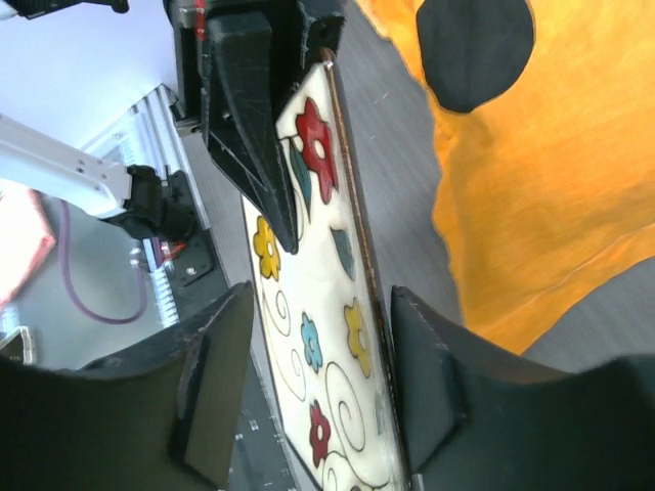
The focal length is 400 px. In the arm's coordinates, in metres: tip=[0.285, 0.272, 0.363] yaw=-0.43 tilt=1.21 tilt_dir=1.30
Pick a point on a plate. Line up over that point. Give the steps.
Plate: pixel (307, 338)
Going straight down, the gripper lands at: (345, 303)
Offset right in the picture ≈ -0.047 m
Offset up in the picture ≈ -0.010 m
Picture right, in the arm's axes = (cos(yaw), sin(yaw)) = (cos(-0.43), sin(-0.43)) = (0.909, -0.417)
Picture up, in the arm's axes = (-sin(yaw), cos(yaw)) = (0.417, 0.909)
Move = offset right · picture right + offset up · picture up = -0.047 · (0.909, -0.417) + (-0.010) · (0.417, 0.909) = (-0.047, 0.011) m
New position = tip + move = (0.285, 0.272) + (-0.047, 0.011) = (0.238, 0.283) m
Distance to move = √((-0.047)² + 0.011²) = 0.048 m
Lined up before the move (within 0.02 m)? 0.048 ≥ 0.02, so no
